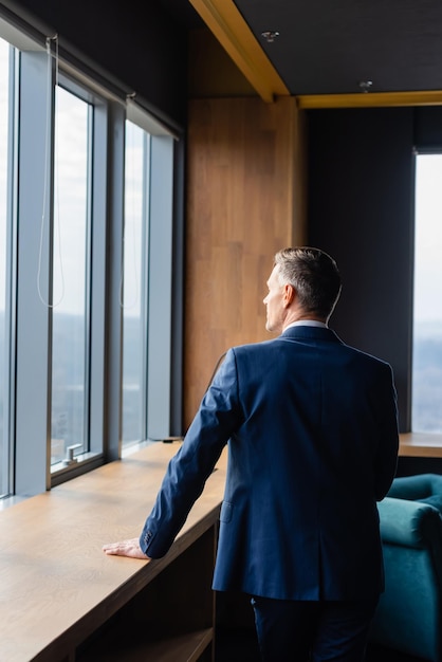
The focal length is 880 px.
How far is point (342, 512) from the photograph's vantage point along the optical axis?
2.05 m

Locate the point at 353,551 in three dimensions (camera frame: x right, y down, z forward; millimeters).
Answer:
(314, 522, 2070)

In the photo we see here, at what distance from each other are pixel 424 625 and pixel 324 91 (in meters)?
2.77

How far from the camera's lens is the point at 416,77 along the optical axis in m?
4.43

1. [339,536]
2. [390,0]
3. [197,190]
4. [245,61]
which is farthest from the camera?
[197,190]

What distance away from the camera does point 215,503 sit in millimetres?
3240

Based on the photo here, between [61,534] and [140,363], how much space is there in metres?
2.16

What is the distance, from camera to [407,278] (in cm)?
559

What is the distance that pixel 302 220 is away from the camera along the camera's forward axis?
17.7 feet

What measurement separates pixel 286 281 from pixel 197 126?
118 inches

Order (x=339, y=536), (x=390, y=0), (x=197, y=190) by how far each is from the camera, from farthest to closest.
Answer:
1. (x=197, y=190)
2. (x=390, y=0)
3. (x=339, y=536)

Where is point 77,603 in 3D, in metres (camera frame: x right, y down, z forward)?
(-0.34, 0.65, 2.10)

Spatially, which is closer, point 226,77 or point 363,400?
point 363,400

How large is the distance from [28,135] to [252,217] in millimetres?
1813

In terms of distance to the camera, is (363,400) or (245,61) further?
(245,61)

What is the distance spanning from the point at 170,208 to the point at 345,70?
1201 mm

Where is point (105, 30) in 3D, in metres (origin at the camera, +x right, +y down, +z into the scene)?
(-0.49, -1.27, 3.70)

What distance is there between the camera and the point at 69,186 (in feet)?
12.2

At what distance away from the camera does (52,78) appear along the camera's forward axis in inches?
128

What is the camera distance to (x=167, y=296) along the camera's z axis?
4867 millimetres

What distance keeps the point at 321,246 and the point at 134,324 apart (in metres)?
1.60

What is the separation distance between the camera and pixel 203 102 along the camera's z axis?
4906 millimetres

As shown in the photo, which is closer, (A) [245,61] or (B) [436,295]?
(A) [245,61]
